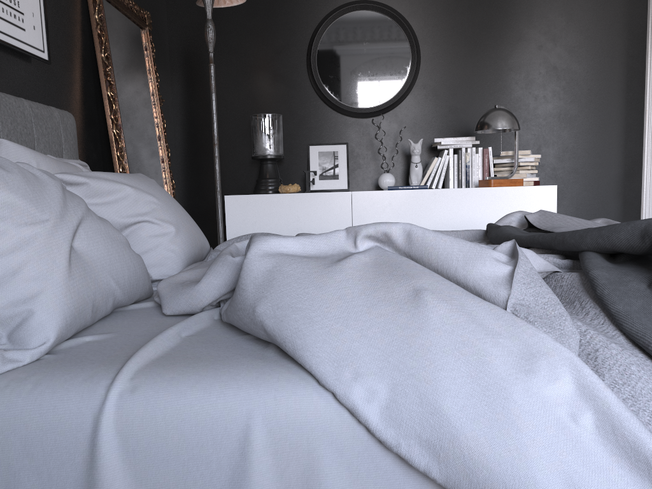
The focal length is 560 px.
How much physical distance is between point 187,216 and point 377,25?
304 centimetres

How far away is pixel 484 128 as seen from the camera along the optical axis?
13.2 feet

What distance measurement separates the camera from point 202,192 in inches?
188

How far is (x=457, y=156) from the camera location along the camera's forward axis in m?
4.35

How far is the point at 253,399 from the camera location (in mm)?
966

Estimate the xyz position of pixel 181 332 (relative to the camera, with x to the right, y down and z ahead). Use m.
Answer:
(-0.32, 0.17, 1.25)

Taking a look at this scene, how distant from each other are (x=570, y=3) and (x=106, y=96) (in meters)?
3.65

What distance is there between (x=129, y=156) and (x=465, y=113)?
2.70m

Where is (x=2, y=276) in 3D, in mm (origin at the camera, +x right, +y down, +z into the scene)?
(-655, 42, 1143)

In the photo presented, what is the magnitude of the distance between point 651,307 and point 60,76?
110 inches

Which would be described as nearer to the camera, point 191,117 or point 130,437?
point 130,437

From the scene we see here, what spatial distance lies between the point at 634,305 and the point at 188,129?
4211 millimetres

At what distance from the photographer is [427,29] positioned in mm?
4567

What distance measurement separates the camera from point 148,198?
2.00m

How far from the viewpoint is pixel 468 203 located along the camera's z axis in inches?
160

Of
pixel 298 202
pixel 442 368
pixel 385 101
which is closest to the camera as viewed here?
pixel 442 368

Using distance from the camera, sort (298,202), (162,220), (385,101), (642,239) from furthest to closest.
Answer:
(385,101)
(298,202)
(162,220)
(642,239)

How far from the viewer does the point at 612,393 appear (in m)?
0.87

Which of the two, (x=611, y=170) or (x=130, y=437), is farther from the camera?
(x=611, y=170)

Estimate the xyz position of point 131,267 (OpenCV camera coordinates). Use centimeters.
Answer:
(-52, 3, 151)

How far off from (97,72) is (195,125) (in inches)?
57.9

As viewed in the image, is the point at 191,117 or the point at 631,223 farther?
the point at 191,117

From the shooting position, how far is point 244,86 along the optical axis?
466 centimetres
